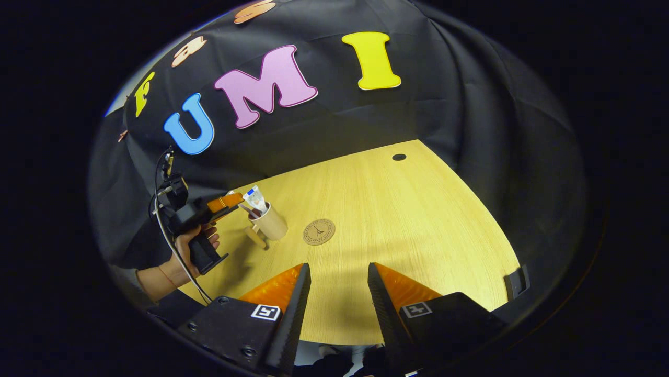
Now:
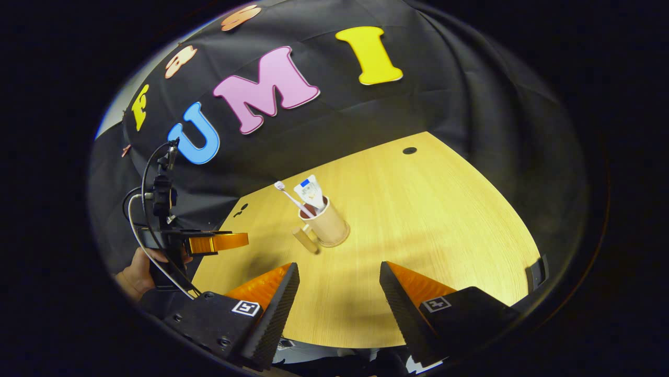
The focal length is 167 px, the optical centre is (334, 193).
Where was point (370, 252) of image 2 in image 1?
[353, 253]
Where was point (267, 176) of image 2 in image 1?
[257, 171]
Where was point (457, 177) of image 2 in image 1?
[442, 187]
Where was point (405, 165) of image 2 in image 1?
[393, 170]
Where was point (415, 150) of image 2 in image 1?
[404, 156]
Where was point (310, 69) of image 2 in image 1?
[312, 70]
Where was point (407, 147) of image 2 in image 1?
[397, 154]
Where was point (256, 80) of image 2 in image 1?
[257, 77]
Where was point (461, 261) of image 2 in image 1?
[438, 266]
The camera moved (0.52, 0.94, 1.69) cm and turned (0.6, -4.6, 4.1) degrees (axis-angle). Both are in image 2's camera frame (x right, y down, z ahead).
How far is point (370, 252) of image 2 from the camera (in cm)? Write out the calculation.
Same point in image 1: (353, 253)
Lens distortion: too large to triangulate
Depth ≈ 29.5 cm
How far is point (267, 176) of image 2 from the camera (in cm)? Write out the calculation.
Same point in image 1: (257, 171)
Lens distortion: too large to triangulate
Depth ≈ 78.2 cm
